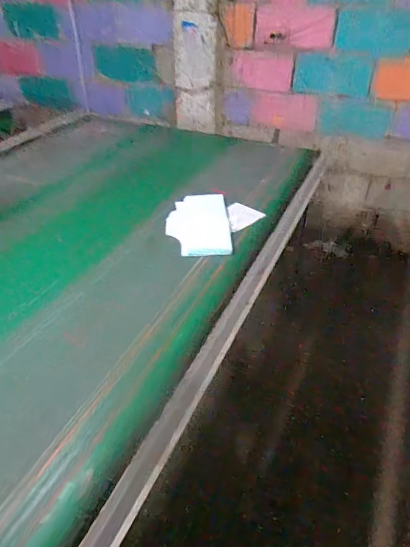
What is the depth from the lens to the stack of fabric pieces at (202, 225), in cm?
122.3
